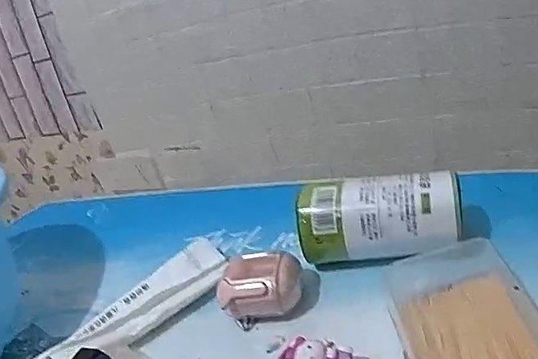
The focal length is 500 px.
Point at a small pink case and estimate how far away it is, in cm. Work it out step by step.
Location: (256, 286)
Edge pixels: (218, 301), (300, 272)
Apparent span = sqrt((300 - 218)**2 + (301 - 272)**2) = 87 px
Real span ~ 4.9 cm
Depth = focal length * real span / apparent span = 500 * 4.9 / 87 = 28.2 cm
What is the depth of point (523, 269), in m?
0.267
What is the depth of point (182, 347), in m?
0.274
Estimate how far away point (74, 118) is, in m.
1.035
